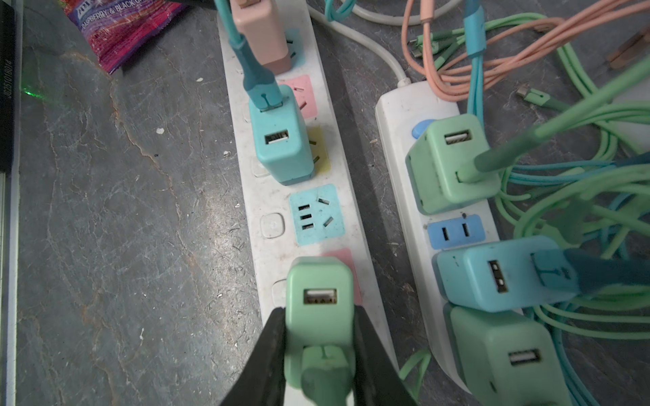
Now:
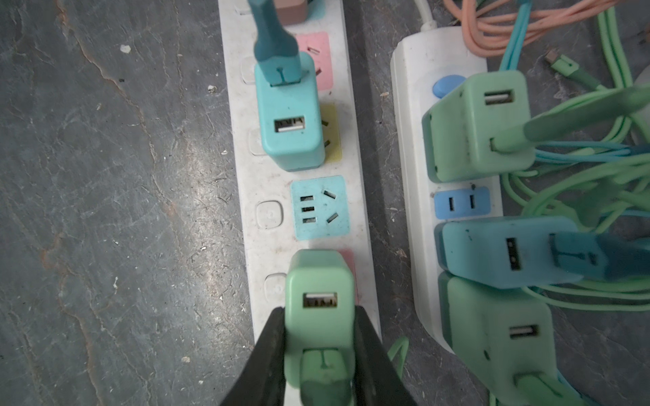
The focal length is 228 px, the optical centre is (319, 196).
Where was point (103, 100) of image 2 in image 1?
[141, 173]
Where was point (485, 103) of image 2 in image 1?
[447, 143]
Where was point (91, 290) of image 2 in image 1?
[120, 342]
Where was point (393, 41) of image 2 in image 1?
[376, 97]
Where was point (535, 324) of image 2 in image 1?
[536, 348]
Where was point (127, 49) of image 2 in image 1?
[161, 131]
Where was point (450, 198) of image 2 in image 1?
[443, 228]
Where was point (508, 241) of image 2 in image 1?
[491, 263]
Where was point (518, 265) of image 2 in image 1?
[505, 287]
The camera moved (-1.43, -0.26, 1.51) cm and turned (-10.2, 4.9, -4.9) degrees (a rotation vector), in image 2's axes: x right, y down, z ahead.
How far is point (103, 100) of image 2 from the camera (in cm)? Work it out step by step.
Match in image 1: (141, 173)
Lens distortion: small
Corrected for the turn = (141, 173) rotated by (10.2, -4.9, 4.9) degrees = (103, 109)
Parallax in y = 109 − 100 = 9 px, too small to triangulate
Depth ≈ 17.2 cm
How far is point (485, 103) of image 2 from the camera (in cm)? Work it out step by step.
Match in image 1: (447, 143)
Lens distortion: small
Corrected for the turn = (447, 143) rotated by (10.2, -4.9, 4.9) degrees = (434, 112)
Parallax in x = 434 − 485 = -51 px
Pixels from centre = 434 − 319 = 115 px
Depth = (focal length × move right − pixels from centre × move ahead) ÷ parallax = (228 × (-1.43) − 115 × 1.51) ÷ (-51) = (-326.04 − 173.65) ÷ (-51) = -499.69 ÷ (-51) = 9.8 cm
